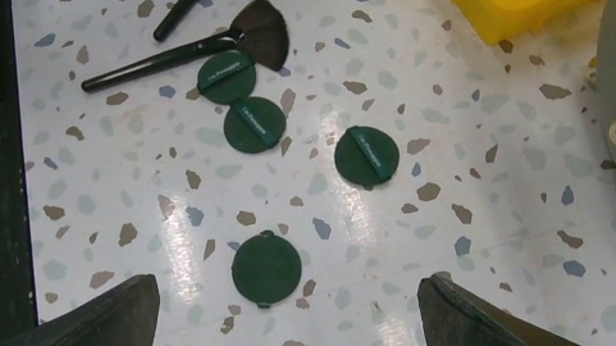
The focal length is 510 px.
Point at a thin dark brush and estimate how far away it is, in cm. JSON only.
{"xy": [259, 27], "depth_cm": 44.3}
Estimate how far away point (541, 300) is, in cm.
36.5
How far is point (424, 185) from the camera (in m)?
0.399
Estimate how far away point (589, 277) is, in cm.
36.7
